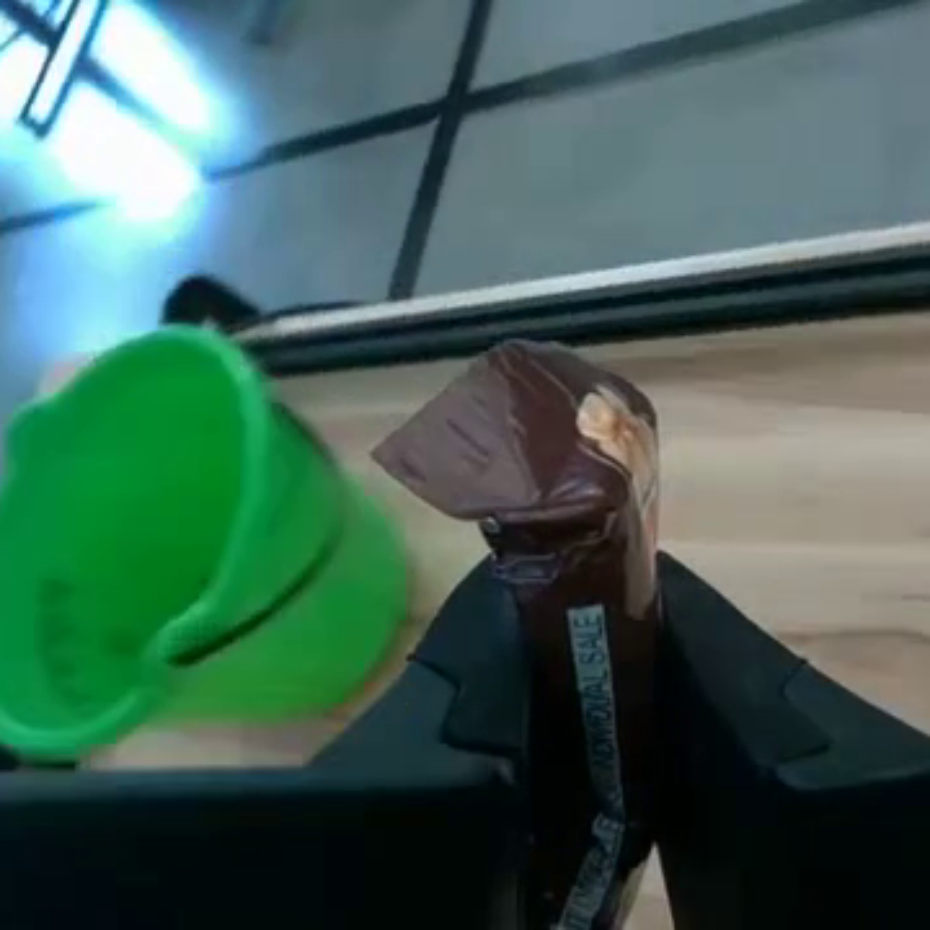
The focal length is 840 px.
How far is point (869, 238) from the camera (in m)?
0.349
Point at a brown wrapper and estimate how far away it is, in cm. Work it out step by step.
Position in the image: (525, 450)
Endpoints: (487, 355), (650, 824)
Apparent span = √((650 - 487)² + (824 - 355)²) = 497 px
Actual span ≈ 5.0 cm
Depth = focal length · actual span / apparent span = 840 · 5.0 / 497 = 8.5 cm
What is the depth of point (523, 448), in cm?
7.8
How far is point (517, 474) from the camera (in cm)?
7.7
